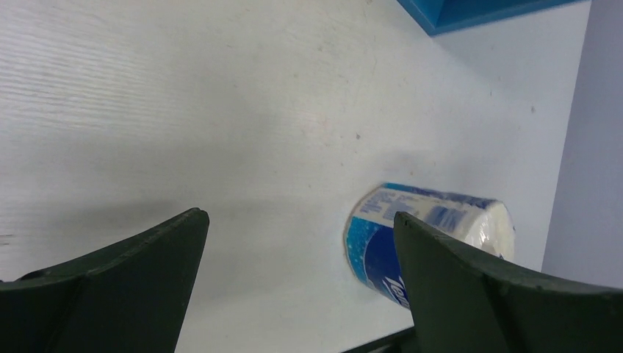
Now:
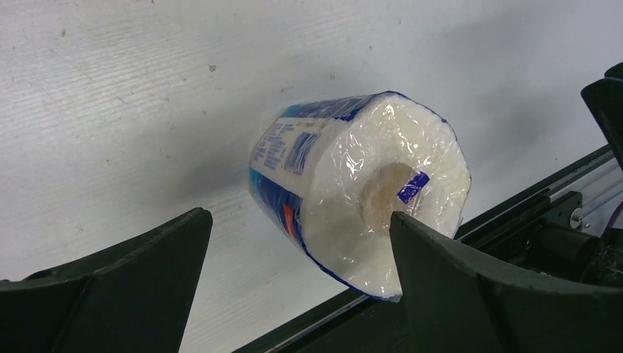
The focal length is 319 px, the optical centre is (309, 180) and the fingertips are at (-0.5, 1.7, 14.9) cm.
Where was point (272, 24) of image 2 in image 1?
[395, 125]
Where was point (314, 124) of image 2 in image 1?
[446, 203]
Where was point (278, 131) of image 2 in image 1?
[394, 197]
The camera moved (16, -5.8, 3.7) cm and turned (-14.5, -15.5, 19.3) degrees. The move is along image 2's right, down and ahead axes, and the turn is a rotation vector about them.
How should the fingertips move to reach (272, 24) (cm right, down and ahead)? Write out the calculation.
In image 1: (395, 125)
Lens distortion: small
Corrected for the turn = (395, 125) rotated by (14.5, 15.5, -19.3) degrees = (466, -24)
Disparity in x = 466 - 272 = 194 px
Pixels from centre = 466 - 309 = 157 px
Depth = (focal length * move right - pixels from centre * move ahead) / disparity = (319 * 16 - 157 * 3.7) / 194 = (5104 - 580.9) / 194 = 4523.1 / 194 = 23.3 cm
Right of the camera = (x - centre x) * depth / focal length = (272 - 309) * 23.3 / 319 = -2.7 cm
Down from the camera = (y - centre y) * depth / focal length = (24 - 180) * 23.3 / 319 = -11.4 cm
Offset = (right, down, depth) - fingertips = (-2.7, -11.4, 23.3) - (-0.5, 1.7, 14.9) = (-2.2, -13.1, 8.4) cm
Is that point where the fingertips would close? no
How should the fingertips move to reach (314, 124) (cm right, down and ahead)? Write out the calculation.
In image 1: (446, 203)
Lens distortion: small
Corrected for the turn = (446, 203) rotated by (14.5, 15.5, -19.3) degrees = (556, 45)
Disparity in x = 556 - 314 = 242 px
Pixels from centre = 556 - 309 = 247 px
Depth = (focal length * move right - pixels from centre * move ahead) / disparity = (319 * 16 - 247 * 3.7) / 242 = (5104 - 913.9) / 242 = 4190.1 / 242 = 17.3 cm
Right of the camera = (x - centre x) * depth / focal length = (314 - 309) * 17.3 / 319 = 0.3 cm
Down from the camera = (y - centre y) * depth / focal length = (124 - 180) * 17.3 / 319 = -3.0 cm
Offset = (right, down, depth) - fingertips = (0.3, -3.0, 17.3) - (-0.5, 1.7, 14.9) = (0.8, -4.7, 2.4) cm
Is that point where the fingertips would close? no
